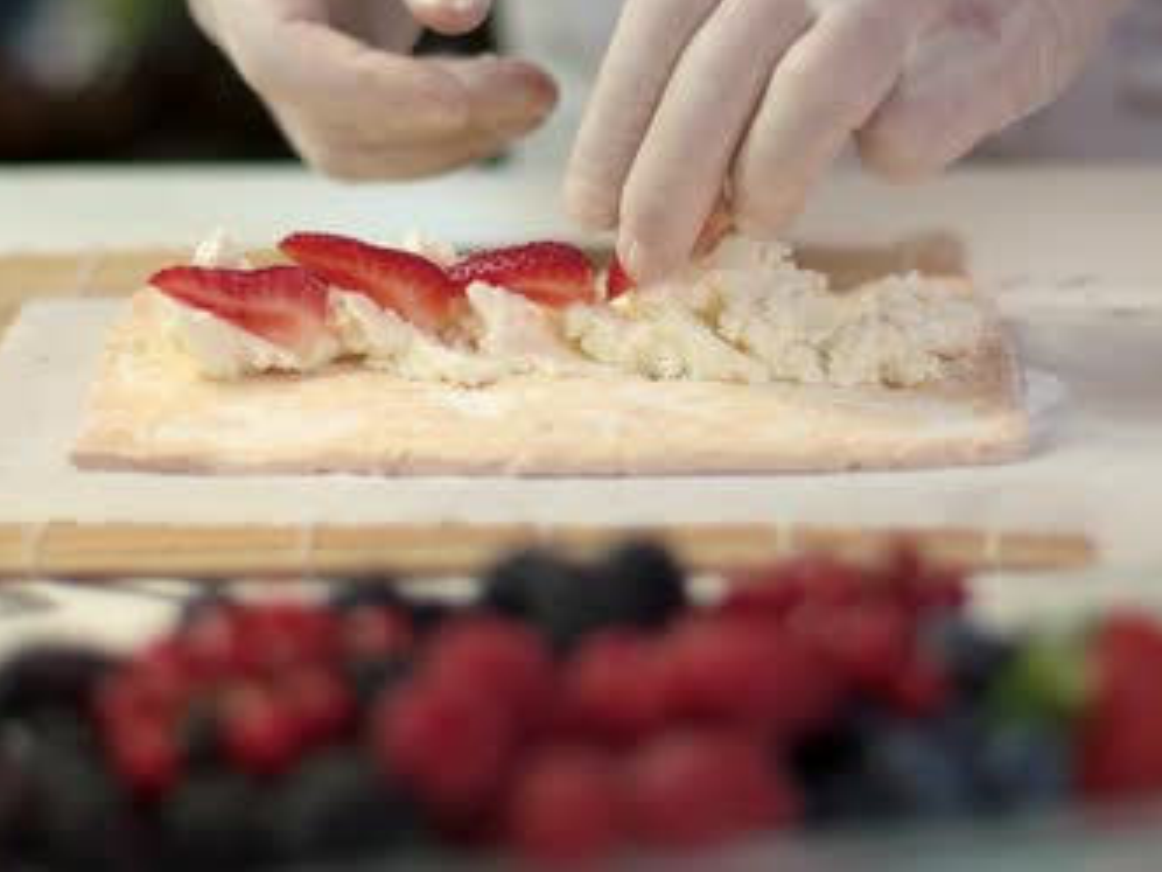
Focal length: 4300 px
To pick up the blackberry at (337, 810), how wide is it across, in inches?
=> Around 0.8 inches, I'd say.
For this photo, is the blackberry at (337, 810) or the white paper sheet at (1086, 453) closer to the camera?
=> The nearer one is the blackberry.
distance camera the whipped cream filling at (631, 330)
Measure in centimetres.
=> It's roughly 91.7 centimetres from the lens.
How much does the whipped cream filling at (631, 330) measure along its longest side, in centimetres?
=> 17.3 centimetres end to end.
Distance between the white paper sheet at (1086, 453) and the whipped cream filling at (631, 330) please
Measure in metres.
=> 0.105 metres
